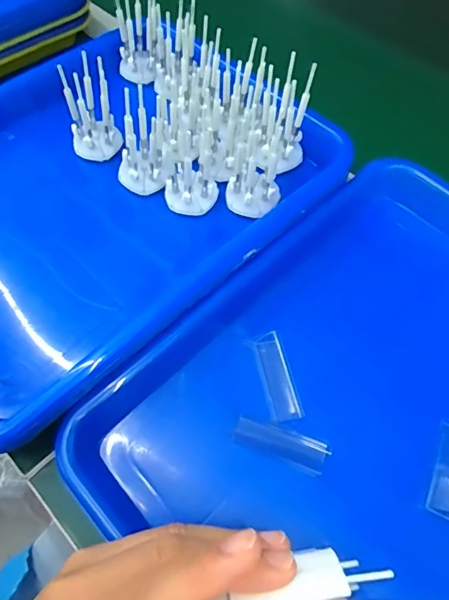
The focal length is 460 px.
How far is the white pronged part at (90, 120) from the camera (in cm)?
34.8
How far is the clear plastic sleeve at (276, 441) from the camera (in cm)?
27.9
